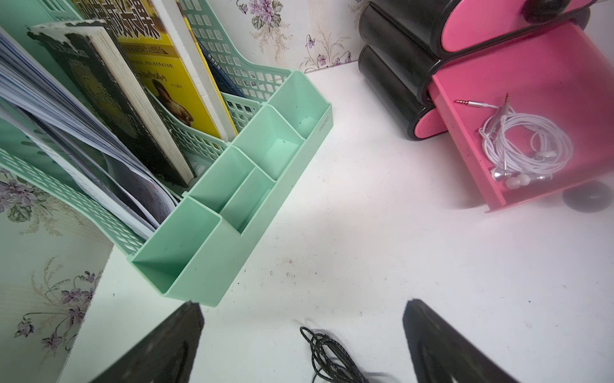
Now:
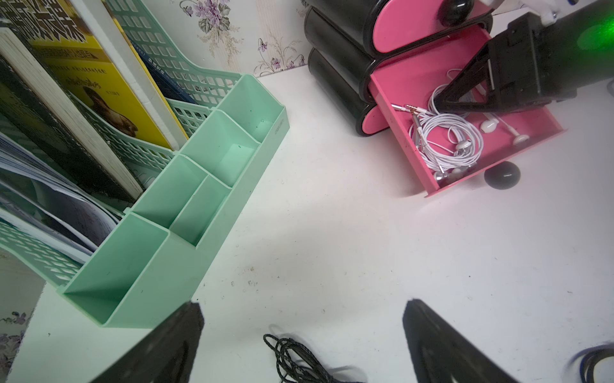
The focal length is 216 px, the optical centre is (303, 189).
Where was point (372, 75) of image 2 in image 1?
[435, 75]
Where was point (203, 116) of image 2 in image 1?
[253, 110]
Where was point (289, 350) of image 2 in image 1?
[324, 346]
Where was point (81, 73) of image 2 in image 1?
[151, 67]
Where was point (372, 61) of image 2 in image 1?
[436, 60]
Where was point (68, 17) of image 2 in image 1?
[148, 17]
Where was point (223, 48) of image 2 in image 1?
[272, 44]
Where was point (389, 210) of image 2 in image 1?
[437, 219]
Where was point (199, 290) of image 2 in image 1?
[240, 275]
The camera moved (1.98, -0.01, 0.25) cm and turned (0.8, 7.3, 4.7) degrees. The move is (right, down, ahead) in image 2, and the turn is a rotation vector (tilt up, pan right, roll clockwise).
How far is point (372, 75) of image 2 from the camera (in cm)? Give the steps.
Match in image 1: (435, 75)
Lens distortion: small, but non-square pixels can throw off triangulation
Depth ≈ 26.8 cm
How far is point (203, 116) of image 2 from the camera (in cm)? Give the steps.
Match in image 1: (253, 110)
Lens distortion: small
With the camera's turn undone = (253, 110) rotated by (-0.8, -7.3, -4.7) degrees = (217, 116)
Parallax in x = 217 - 203 = 14 px
Pixels from centre = 217 - 303 = -86 px
Depth = (focal length * move right - pixels from centre * move ahead) / parallax = (216 * 1.98 - (-86) * 0.25) / 14 = (427.68 - (-21.5)) / 14 = 449.18 / 14 = 32.1 cm
